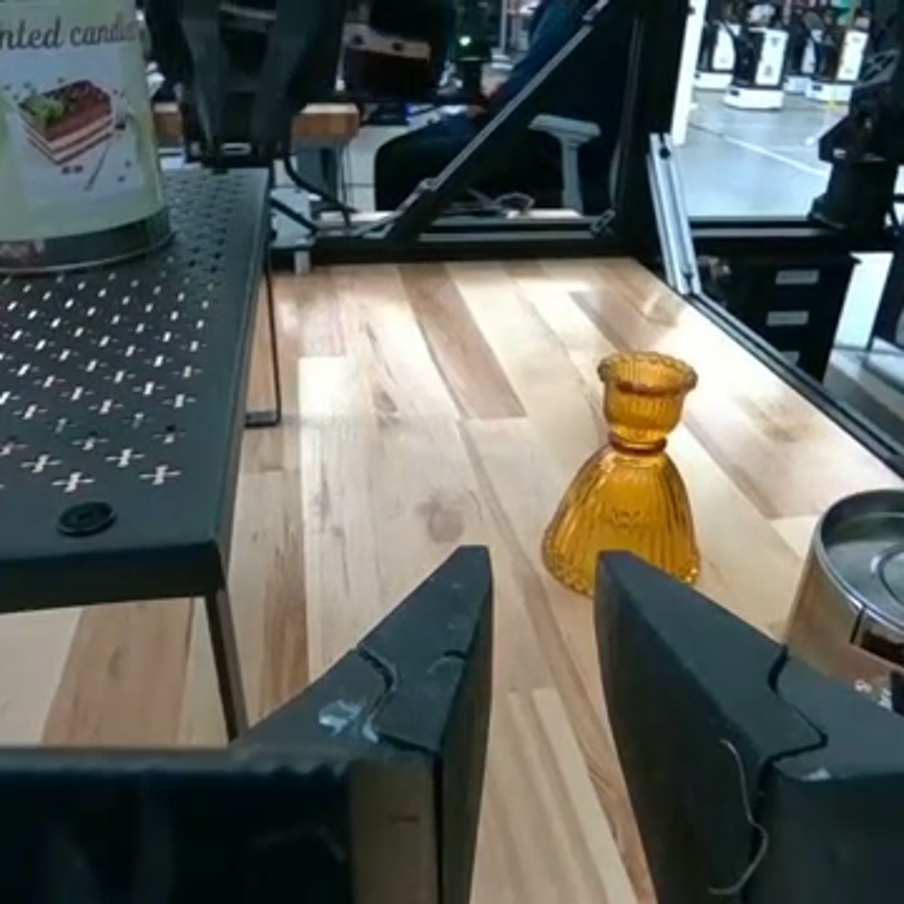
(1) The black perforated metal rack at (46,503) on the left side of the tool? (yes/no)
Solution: Yes
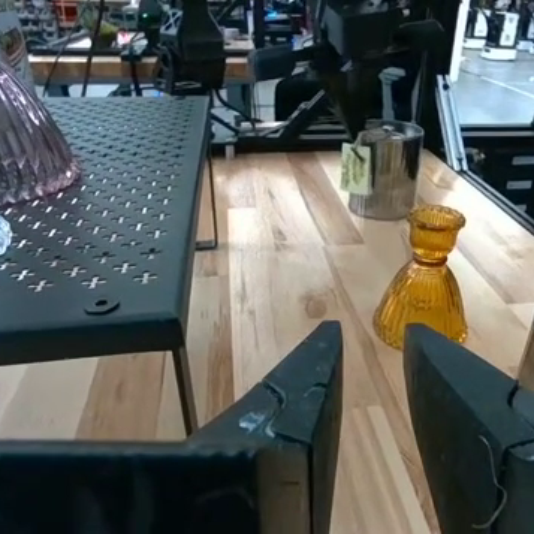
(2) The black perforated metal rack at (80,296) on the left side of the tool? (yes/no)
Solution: Yes
